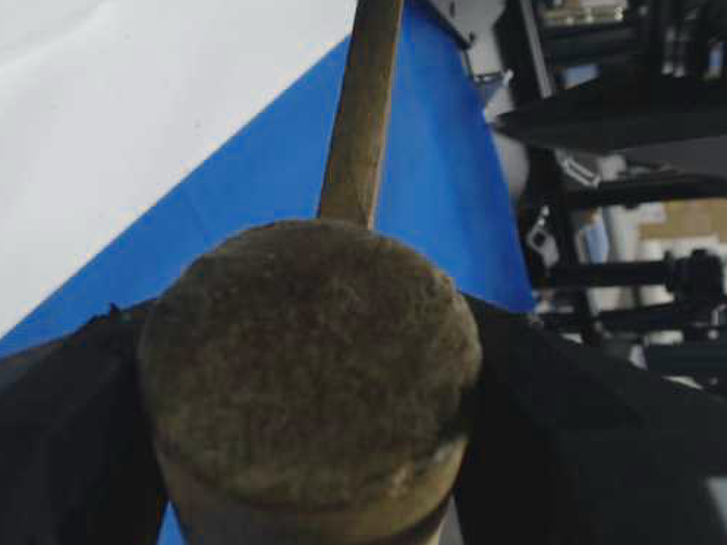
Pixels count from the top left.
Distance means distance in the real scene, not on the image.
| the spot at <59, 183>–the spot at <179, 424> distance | 0.272 m |
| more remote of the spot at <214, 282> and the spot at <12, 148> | The spot at <12, 148> |
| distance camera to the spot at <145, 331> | 0.111 m |
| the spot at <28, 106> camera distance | 0.338 m |
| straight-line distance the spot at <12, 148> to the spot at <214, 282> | 0.249 m |
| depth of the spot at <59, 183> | 0.350 m |
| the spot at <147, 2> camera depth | 0.404 m |
